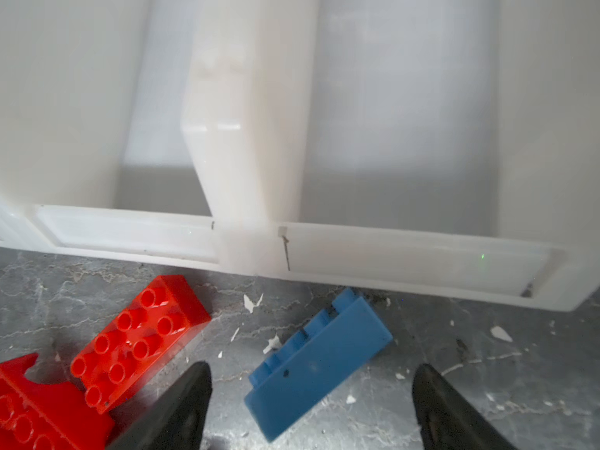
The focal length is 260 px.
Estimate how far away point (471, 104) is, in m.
0.134
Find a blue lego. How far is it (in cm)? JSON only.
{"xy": [343, 337], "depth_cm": 10.7}
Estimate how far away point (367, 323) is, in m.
0.105
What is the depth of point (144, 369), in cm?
12.9
